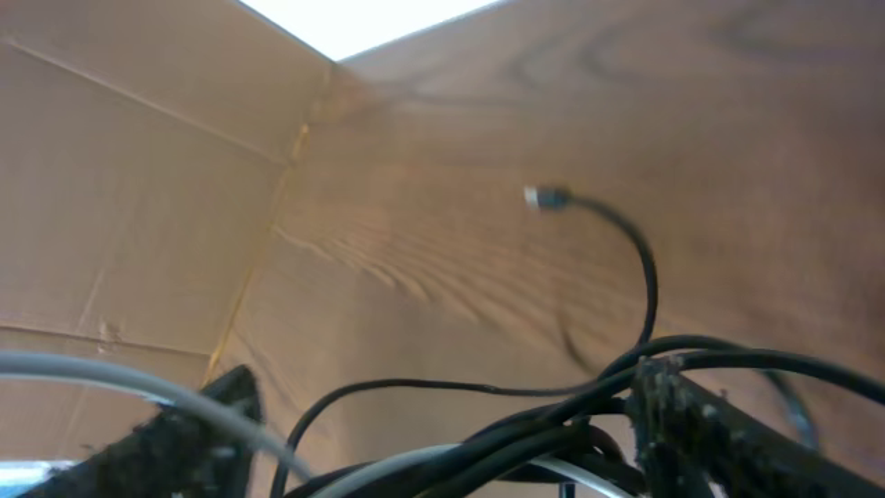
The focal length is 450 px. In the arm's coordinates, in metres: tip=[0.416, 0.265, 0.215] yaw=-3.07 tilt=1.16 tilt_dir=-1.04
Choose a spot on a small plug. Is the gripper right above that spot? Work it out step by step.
Small plug: at (545, 198)
Going straight down, the gripper lands at: (746, 470)
Gap right in the image ≈ -0.085 m
Gap up in the image ≈ 0.209 m
Image right, in the arm's axes = (cos(yaw), sin(yaw)) = (cos(-3.07), sin(-3.07)) = (-0.997, -0.072)
Image up, in the arm's axes = (-sin(yaw), cos(yaw)) = (0.072, -0.997)
Move = gap right × image right + gap up × image up = -0.085 × (-0.997, -0.072) + 0.209 × (0.072, -0.997) = (0.100, -0.202) m
Target = tip + move = (0.416, 0.265) + (0.100, -0.202) = (0.516, 0.063) m
Length of the move = √(0.100² + (-0.202)²) = 0.225 m
Lined up (within 0.02 m)? 0.225 ≥ 0.02, so no
